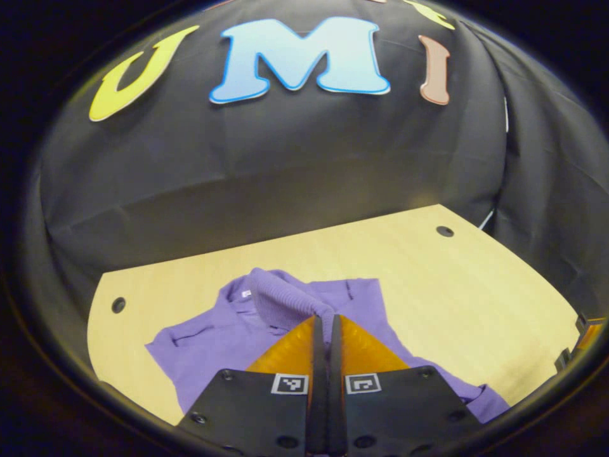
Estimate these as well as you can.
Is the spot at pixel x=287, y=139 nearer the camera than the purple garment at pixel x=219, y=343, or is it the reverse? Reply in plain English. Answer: The purple garment at pixel x=219, y=343.
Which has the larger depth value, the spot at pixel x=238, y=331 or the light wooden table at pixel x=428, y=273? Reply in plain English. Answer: The light wooden table at pixel x=428, y=273 is the more distant one.
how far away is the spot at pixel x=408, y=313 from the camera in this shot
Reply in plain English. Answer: Close to 28.5 cm.
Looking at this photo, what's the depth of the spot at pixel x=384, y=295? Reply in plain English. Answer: It's 33.0 cm away.
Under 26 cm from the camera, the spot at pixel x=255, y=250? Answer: No.
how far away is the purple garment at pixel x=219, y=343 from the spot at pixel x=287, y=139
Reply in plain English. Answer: 46.3 cm or so.
